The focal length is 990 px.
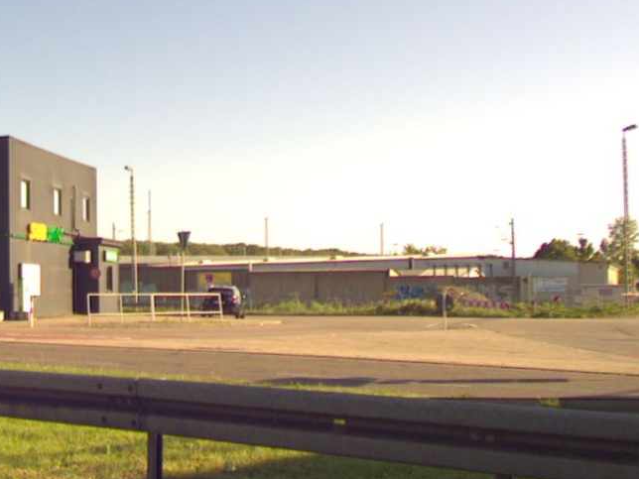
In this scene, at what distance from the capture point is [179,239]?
36.1 metres

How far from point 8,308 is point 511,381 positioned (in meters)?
27.1

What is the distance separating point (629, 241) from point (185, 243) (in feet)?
105

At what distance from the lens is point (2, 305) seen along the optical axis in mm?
38234

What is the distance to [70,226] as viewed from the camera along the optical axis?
148 feet

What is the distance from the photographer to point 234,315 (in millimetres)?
45571

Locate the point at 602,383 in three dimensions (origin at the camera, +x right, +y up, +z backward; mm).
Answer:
(3929, -2032, -15678)

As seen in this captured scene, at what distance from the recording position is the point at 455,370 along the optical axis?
1755cm

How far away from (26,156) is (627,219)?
34742 mm

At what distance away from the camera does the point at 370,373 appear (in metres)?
16.7

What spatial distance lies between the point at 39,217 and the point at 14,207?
10.2 ft

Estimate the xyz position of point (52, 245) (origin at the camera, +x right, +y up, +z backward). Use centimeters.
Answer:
(-1174, -22, -4271)

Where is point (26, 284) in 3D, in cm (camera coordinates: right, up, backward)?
(-1164, -173, -3836)

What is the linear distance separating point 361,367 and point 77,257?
2983cm

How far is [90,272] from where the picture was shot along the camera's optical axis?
45.8 metres

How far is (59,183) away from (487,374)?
31.1 meters

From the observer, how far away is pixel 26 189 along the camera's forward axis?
40480 mm

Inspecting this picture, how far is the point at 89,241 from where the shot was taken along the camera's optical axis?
149 feet
